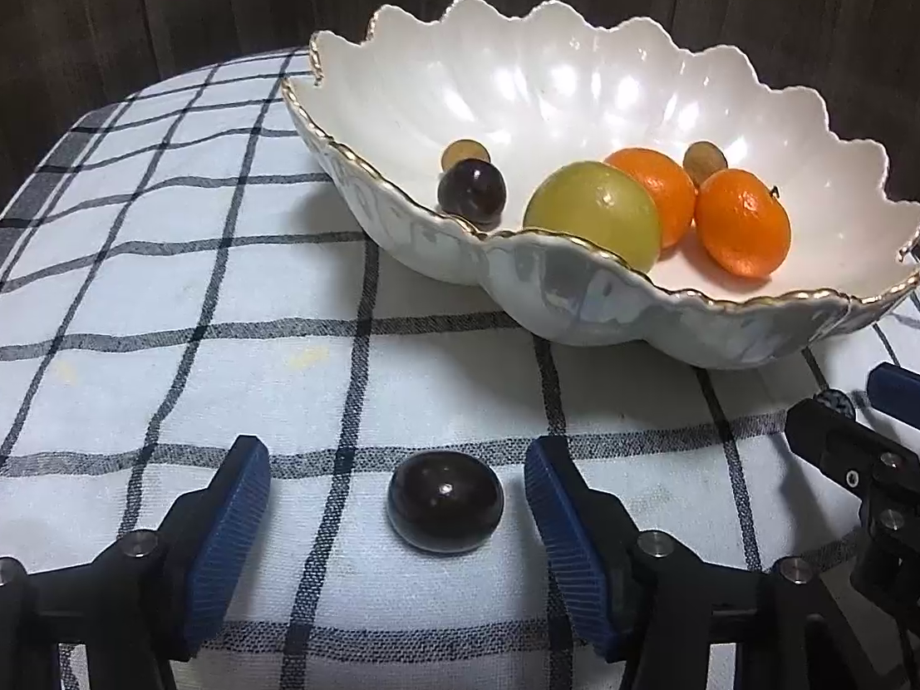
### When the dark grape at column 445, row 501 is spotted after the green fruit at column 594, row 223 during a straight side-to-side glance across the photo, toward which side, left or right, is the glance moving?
left

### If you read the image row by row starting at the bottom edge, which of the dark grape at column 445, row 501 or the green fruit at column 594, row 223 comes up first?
the dark grape

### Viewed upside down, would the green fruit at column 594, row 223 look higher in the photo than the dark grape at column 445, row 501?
no

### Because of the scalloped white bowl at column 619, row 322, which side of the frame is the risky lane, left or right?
right

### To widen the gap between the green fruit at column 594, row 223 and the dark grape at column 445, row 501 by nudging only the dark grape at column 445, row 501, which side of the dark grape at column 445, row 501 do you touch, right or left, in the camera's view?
right

